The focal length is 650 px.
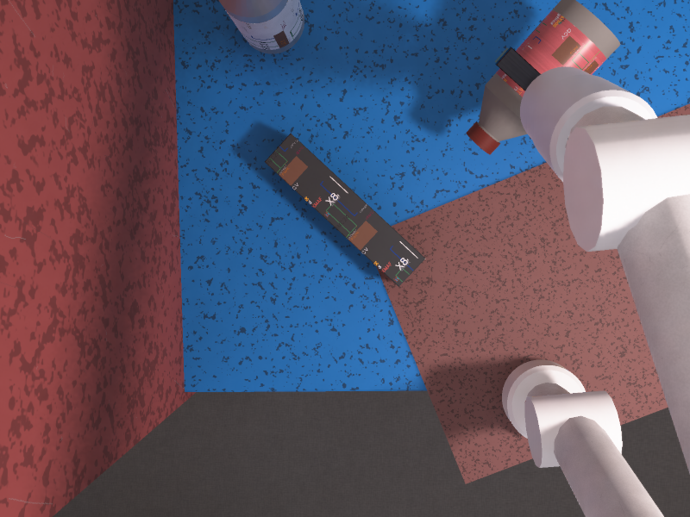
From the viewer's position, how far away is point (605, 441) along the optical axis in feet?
1.62

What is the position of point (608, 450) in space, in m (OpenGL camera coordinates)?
(0.196, -0.143, -0.482)

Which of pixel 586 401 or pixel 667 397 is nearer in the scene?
pixel 667 397

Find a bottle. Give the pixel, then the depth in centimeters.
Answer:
(544,51), 53.1 centimeters

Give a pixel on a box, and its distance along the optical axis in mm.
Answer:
(344, 209), 622 mm

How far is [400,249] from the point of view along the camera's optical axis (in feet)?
2.04

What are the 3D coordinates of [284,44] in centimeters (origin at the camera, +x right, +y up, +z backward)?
(-6.0, 21.3, -64.3)

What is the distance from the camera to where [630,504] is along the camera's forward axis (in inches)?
16.55

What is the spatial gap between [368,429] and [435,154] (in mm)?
931

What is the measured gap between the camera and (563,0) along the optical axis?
534 millimetres

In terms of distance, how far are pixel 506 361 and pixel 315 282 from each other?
0.21 meters

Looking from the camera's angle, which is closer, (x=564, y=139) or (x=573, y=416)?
(x=564, y=139)

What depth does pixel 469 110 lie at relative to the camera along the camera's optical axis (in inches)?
25.87

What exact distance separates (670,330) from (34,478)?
35.7cm

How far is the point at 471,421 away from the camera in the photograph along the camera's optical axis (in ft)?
2.19

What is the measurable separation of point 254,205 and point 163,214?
3.73 inches

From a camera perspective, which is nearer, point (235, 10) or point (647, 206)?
point (647, 206)

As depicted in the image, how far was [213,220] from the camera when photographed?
2.216 feet

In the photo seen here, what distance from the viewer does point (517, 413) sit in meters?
0.63
